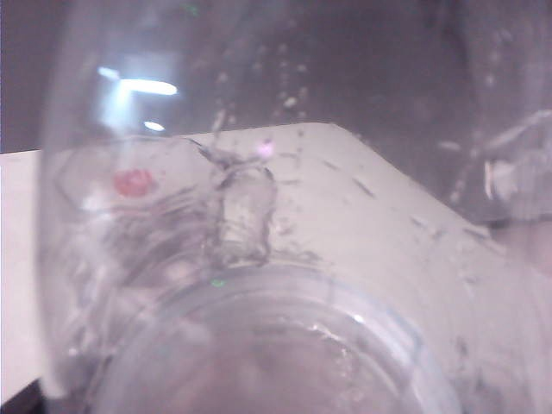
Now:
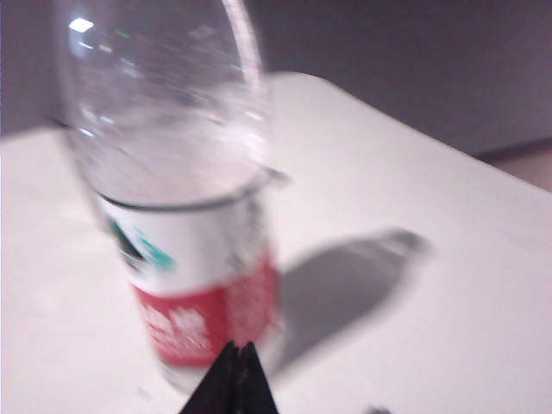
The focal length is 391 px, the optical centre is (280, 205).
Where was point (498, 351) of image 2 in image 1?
out of view
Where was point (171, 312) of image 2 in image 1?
out of view
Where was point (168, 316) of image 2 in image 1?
out of view
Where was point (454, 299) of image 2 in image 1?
out of view
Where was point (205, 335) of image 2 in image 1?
out of view
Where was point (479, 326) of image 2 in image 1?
out of view
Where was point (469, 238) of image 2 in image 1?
out of view
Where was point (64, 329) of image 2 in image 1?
out of view
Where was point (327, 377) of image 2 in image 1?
out of view
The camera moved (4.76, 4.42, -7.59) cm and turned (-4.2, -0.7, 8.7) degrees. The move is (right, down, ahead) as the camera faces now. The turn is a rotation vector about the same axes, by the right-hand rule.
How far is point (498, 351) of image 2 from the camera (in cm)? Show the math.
In image 1: out of view, so can't triangulate
Depth by eye ≈ 22.7 cm
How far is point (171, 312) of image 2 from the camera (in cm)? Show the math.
In image 1: out of view, so can't triangulate
Depth by eye ≈ 15.3 cm
